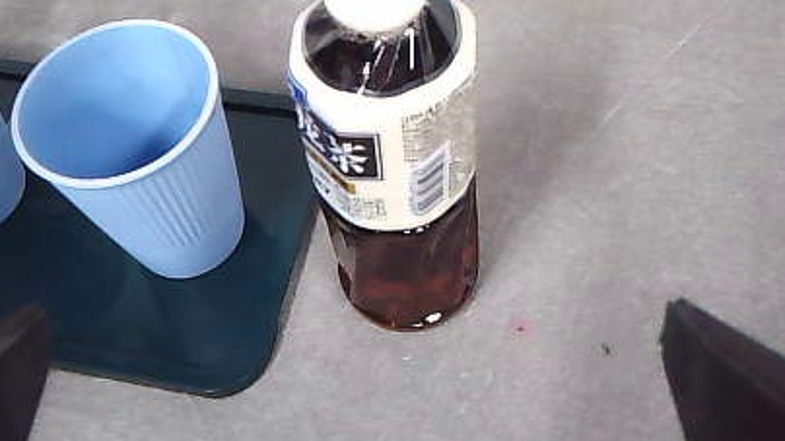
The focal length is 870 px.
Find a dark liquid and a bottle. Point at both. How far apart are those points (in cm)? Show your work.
Dark liquid: pixel (410, 278), depth ≈ 35.4 cm
Bottle: pixel (381, 55), depth ≈ 25.8 cm
Difference across the image ≈ 8.4 cm
Depth difference = 35.4 - 25.8 = 9.6 cm
Straight-line distance = √(difference across the image² + depth difference²) = √(8.4² + 9.6²) = 12.8 cm
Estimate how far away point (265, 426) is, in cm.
37.7
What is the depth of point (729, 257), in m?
0.400
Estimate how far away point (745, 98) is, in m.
0.448
